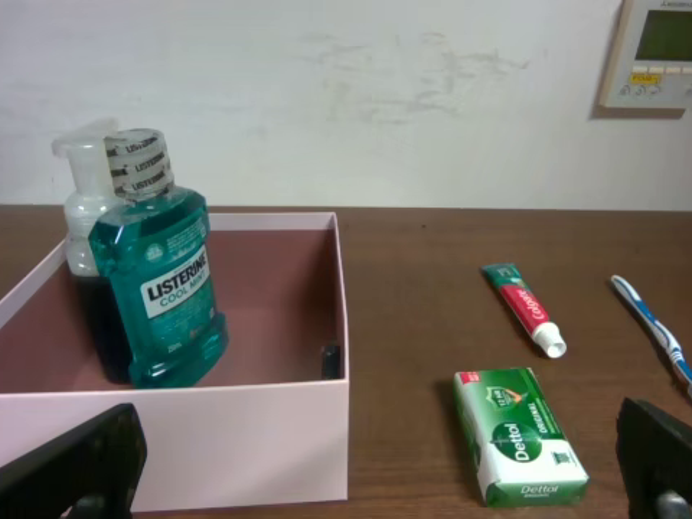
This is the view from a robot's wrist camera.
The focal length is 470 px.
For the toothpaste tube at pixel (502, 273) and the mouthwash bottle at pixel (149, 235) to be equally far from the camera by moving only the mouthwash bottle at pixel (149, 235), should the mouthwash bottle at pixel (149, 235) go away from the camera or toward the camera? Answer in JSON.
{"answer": "away from the camera"}
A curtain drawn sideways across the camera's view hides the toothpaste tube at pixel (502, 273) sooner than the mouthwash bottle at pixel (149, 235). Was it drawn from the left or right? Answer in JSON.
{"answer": "right"}
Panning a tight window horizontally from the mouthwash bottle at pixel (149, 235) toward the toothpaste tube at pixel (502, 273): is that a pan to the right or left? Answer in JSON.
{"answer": "right"}
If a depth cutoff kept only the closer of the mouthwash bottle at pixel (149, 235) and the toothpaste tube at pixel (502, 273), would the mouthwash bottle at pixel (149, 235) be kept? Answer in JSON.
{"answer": "yes"}
